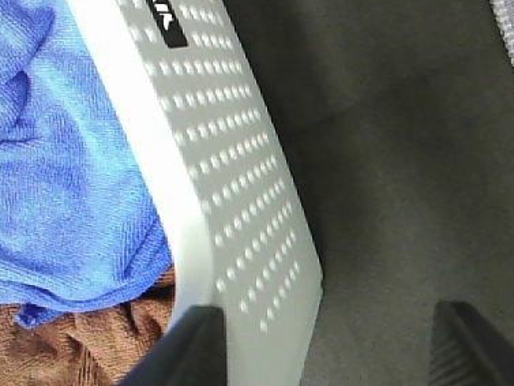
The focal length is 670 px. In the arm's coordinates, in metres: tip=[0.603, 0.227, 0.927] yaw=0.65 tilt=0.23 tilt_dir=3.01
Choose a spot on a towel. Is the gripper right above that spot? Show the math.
Towel: pixel (4, 383)
Spot straight below the gripper: (386, 163)
Gap right in the picture ≈ -0.145 m
Gap up in the picture ≈ -0.083 m
Picture right, in the arm's axes = (cos(yaw), sin(yaw)) = (cos(0.65), sin(0.65)) = (0.796, 0.605)
Picture up, in the arm's axes = (-sin(yaw), cos(yaw)) = (-0.605, 0.796)
Move = gap right × picture right + gap up × picture up = -0.145 × (0.796, 0.605) + (-0.083) × (-0.605, 0.796) = (-0.065, -0.154) m
Goal = tip + move = (0.603, 0.227) + (-0.065, -0.154) = (0.538, 0.073) m
Distance to move = √((-0.065)² + (-0.154)²) = 0.167 m
Lined up (within 0.02 m)? 0.167 ≥ 0.02, so no
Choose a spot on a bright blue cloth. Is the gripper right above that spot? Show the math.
Bright blue cloth: pixel (22, 205)
Spot straight below the gripper: (386, 163)
Gap right in the picture ≈ -0.142 m
Gap up in the picture ≈ -0.013 m
Picture right, in the arm's axes = (cos(yaw), sin(yaw)) = (cos(0.65), sin(0.65)) = (0.796, 0.605)
Picture up, in the arm's axes = (-sin(yaw), cos(yaw)) = (-0.605, 0.796)
Move = gap right × picture right + gap up × picture up = -0.142 × (0.796, 0.605) + (-0.013) × (-0.605, 0.796) = (-0.105, -0.096) m
Goal = tip + move = (0.603, 0.227) + (-0.105, -0.096) = (0.498, 0.131) m
Distance to move = √((-0.105)² + (-0.096)²) = 0.142 m
Lined up (within 0.02 m)? 0.142 ≥ 0.02, so no
